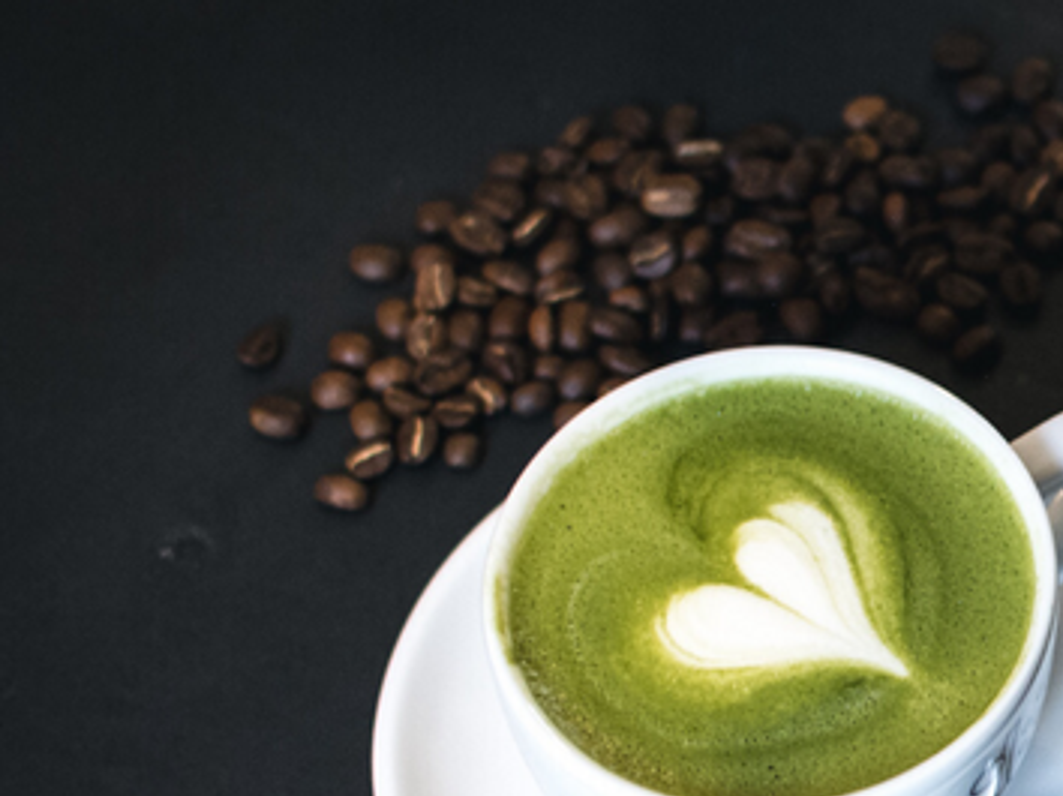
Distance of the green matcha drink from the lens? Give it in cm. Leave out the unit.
37.3
